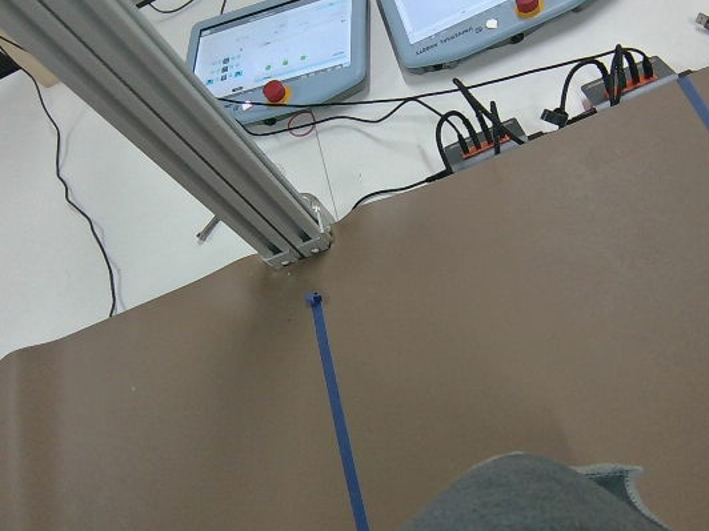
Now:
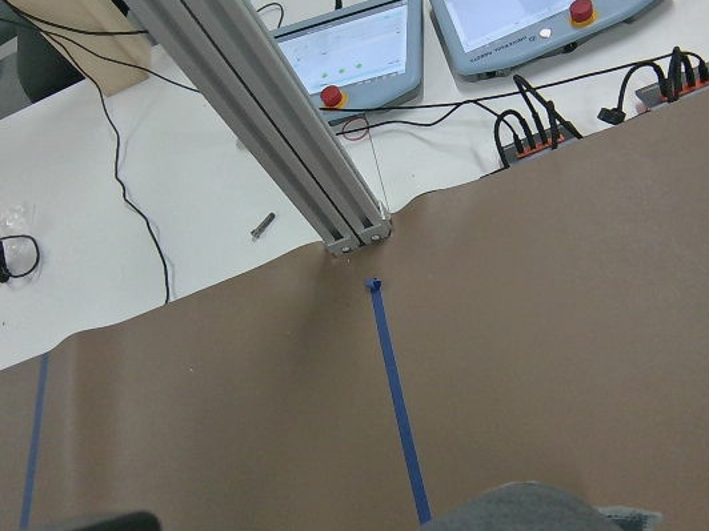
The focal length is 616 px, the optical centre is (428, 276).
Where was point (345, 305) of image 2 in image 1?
[287, 320]
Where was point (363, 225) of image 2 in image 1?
[300, 239]
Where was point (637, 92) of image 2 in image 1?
[583, 87]
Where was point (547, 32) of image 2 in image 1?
[493, 23]
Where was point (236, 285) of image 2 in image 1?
[177, 299]
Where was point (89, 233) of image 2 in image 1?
[32, 236]
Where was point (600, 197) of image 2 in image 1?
[539, 207]
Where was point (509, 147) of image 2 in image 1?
[454, 146]
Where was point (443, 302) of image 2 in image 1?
[383, 318]
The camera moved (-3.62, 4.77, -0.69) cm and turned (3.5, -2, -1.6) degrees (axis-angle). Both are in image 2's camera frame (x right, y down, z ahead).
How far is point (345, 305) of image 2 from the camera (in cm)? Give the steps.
Match in image 1: (287, 320)
Lens distortion: small
Corrected for the turn = (287, 320) rotated by (-3.5, 2, 1.6) degrees = (307, 354)
Shift in y = 354 - 305 = 49 px
Pixels from centre = 354 - 276 = 78 px
Depth = (focal length * move down - pixels from centre * move ahead) / shift = (616 * 4.77 - 78 * (-0.69)) / 49 = (2938.32 - (-53.82)) / 49 = 2992.14 / 49 = 61.1 cm
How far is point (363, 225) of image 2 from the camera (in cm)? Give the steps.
Match in image 1: (300, 239)
Lens distortion: small
Corrected for the turn = (300, 239) rotated by (-3.5, 2, 1.6) degrees = (323, 274)
Shift in y = 274 - 225 = 49 px
Pixels from centre = 274 - 276 = -2 px
Depth = (focal length * move down - pixels from centre * move ahead) / shift = (616 * 4.77 - (-2) * (-0.69)) / 49 = (2938.32 - 1.38) / 49 = 2936.94 / 49 = 59.9 cm
